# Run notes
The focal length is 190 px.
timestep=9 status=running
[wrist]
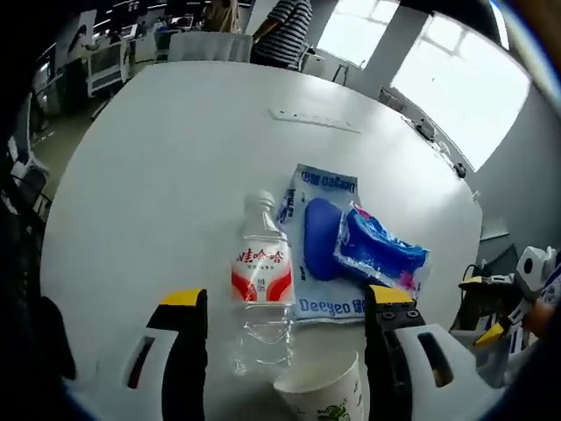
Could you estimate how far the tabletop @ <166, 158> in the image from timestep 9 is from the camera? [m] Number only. 0.226
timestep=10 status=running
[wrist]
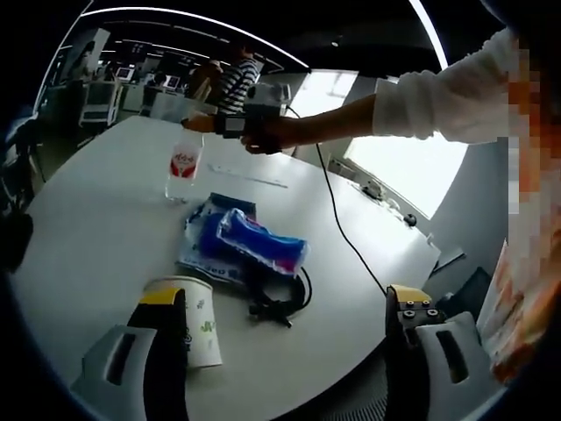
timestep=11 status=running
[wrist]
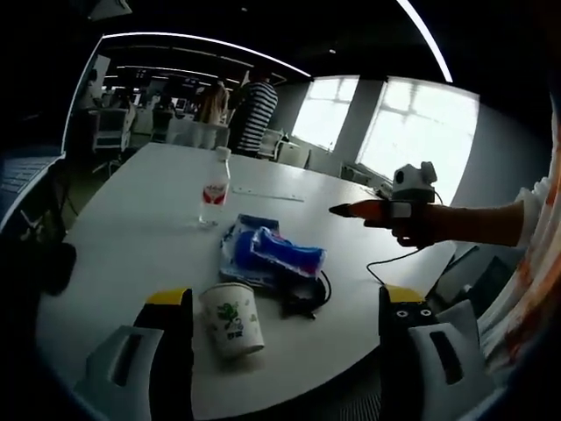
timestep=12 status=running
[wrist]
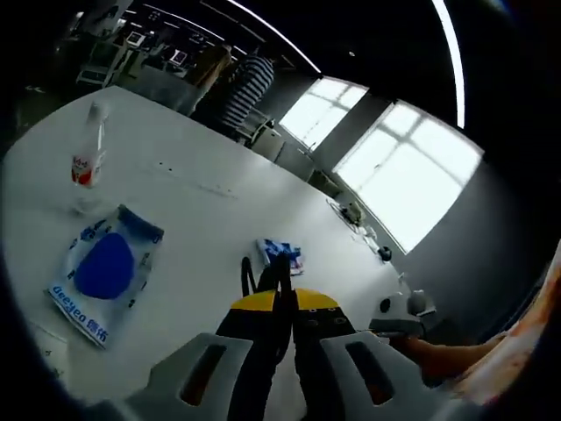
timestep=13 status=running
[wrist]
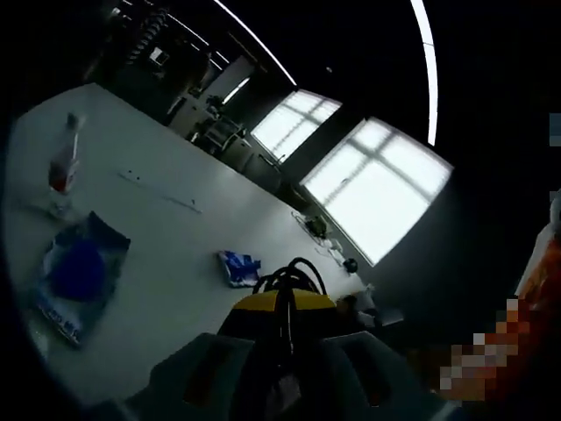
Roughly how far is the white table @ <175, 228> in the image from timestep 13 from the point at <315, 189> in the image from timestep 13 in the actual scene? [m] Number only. 2.670
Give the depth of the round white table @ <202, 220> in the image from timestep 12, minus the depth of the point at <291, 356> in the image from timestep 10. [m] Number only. 0.209
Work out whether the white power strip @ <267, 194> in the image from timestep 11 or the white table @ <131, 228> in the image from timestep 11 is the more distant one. white power strip
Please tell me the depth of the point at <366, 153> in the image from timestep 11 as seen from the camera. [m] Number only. 2.804
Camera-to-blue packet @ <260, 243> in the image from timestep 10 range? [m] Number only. 0.271
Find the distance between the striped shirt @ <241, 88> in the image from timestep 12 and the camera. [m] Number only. 1.140
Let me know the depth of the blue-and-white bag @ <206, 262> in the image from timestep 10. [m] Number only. 0.223
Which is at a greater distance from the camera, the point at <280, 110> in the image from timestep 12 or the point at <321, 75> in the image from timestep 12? point at <280, 110> in the image from timestep 12
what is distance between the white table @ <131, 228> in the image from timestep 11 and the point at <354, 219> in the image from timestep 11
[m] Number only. 0.778
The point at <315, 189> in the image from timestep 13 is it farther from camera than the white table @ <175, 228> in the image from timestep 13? yes
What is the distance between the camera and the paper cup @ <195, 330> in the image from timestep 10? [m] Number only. 0.110
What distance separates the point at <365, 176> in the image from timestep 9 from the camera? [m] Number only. 0.356
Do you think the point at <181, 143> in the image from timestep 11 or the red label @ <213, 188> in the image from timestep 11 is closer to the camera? red label @ <213, 188> in the image from timestep 11
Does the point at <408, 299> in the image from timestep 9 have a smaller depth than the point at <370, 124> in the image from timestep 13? yes
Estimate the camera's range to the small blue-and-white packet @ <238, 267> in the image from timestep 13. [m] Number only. 0.433
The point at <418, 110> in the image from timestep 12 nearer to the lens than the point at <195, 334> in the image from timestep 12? no
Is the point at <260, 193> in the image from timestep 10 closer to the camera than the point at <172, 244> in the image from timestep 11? no
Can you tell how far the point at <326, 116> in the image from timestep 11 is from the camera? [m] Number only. 3.629
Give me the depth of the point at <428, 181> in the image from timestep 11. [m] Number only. 0.236
